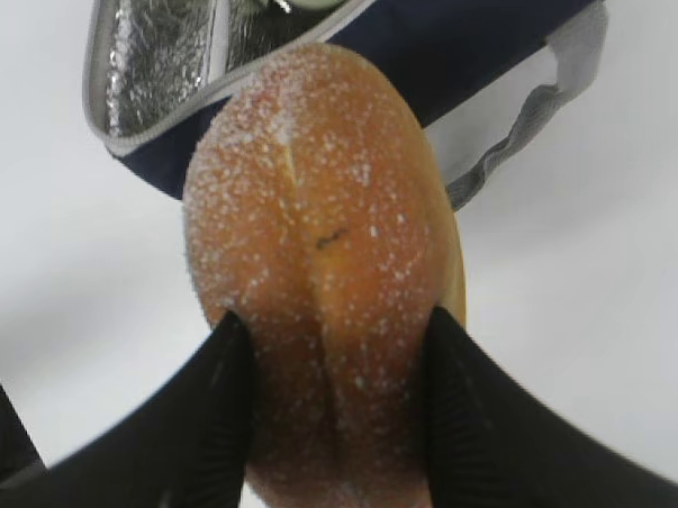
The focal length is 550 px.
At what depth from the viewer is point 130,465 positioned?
0.067 m

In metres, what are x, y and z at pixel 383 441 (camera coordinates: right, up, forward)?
(0.009, -0.036, 0.110)

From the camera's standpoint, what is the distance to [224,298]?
4.33 inches

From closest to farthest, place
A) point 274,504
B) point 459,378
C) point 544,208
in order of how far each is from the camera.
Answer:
point 459,378, point 274,504, point 544,208

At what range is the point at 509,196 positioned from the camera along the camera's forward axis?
0.322 metres

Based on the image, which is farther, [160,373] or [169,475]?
[160,373]

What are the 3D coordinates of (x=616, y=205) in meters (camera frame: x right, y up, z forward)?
(0.163, 0.029, 0.324)

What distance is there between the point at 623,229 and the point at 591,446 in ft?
0.952

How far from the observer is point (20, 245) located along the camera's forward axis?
0.319 meters

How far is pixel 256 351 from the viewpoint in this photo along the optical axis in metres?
0.109

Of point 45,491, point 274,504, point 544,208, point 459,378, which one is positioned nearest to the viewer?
point 45,491

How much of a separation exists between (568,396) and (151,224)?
0.267 metres

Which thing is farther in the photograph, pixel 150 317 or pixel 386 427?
pixel 150 317

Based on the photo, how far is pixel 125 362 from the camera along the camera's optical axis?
12.92 inches

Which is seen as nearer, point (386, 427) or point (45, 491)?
point (45, 491)

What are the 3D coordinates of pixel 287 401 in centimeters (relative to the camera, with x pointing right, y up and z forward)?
(-1.0, -2.8, 10.8)

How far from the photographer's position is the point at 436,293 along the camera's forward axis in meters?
0.111

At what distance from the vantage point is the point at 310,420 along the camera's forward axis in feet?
0.356

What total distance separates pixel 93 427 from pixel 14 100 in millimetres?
193

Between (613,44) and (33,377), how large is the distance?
386 mm

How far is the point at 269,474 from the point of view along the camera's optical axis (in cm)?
11.4

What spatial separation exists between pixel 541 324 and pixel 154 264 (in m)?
0.230

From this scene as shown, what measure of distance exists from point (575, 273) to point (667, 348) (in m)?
0.073
